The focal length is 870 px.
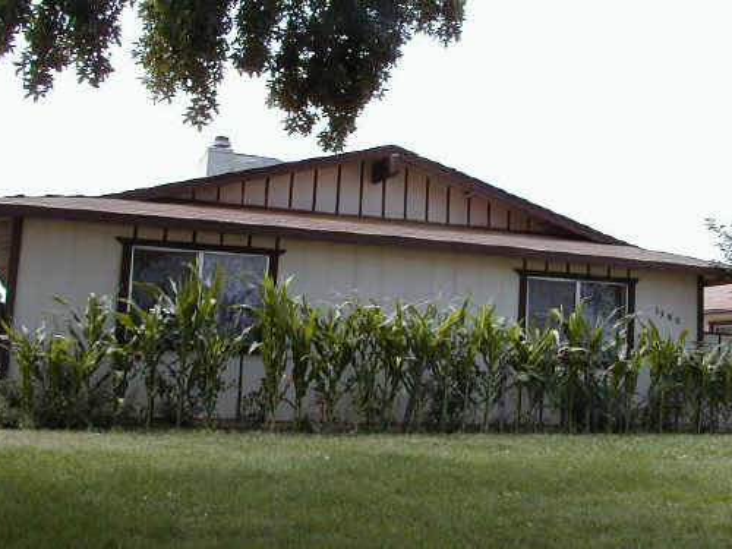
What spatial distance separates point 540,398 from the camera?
10.5 meters

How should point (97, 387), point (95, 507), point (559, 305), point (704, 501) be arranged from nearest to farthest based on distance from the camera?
point (95, 507) → point (704, 501) → point (97, 387) → point (559, 305)

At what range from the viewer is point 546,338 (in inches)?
405

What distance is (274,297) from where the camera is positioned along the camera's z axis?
9.34 metres

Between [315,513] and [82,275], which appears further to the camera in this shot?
[82,275]

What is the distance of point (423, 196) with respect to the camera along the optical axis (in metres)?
13.5

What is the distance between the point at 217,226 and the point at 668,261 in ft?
20.2

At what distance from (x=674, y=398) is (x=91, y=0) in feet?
28.4

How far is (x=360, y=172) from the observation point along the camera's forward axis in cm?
1332

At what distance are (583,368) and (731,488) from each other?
4.12 metres

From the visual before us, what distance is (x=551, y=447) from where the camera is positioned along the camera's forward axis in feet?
28.1

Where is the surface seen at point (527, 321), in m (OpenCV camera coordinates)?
(2.17, 0.63, 11.69)

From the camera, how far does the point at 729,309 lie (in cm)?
1976

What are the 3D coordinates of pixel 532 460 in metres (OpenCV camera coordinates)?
(1.43, 1.60, 7.47)

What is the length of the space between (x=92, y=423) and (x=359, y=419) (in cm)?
289

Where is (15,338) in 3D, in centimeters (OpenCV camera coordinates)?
(-358, 66, 893)

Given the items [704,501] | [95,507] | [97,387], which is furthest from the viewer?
[97,387]

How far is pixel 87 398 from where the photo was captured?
8.85 meters

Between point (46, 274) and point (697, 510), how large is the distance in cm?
734

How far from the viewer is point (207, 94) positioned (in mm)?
6395

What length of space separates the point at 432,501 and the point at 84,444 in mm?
3276

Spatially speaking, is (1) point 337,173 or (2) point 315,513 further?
(1) point 337,173

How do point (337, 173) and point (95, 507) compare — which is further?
point (337, 173)
